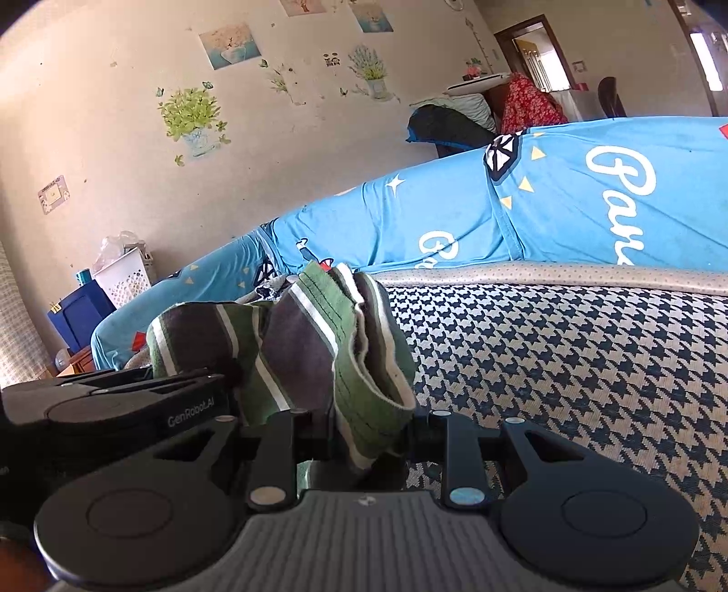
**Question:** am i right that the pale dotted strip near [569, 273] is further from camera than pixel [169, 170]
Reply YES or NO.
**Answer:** NO

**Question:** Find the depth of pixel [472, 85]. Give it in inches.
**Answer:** Looks like 60.2 in.

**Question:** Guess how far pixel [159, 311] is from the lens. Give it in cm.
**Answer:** Looks like 74.4 cm.

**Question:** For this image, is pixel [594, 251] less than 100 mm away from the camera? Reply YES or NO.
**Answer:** NO

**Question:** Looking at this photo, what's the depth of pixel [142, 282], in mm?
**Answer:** 1091 mm, roughly.

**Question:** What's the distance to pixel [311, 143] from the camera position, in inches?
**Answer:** I'd estimate 69.5 in.

